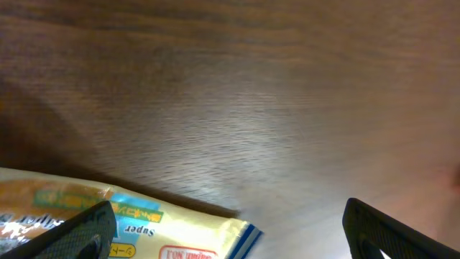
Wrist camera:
In the direction the gripper is pointing, how far off is the packet located at (165, 231) in cm?

1.3 cm

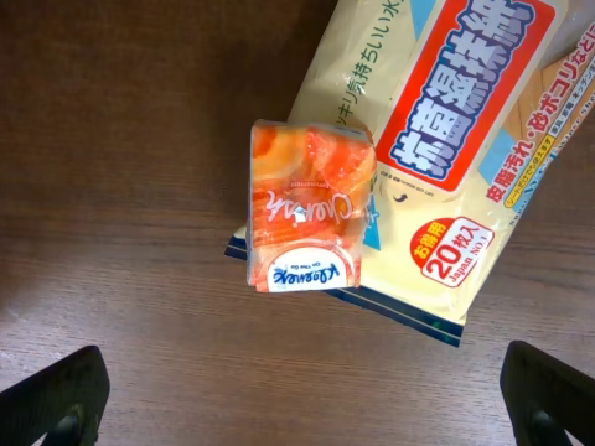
In the direction the gripper is pointing, how far off is the small orange packet located at (312, 161) in cm?

9.1 cm

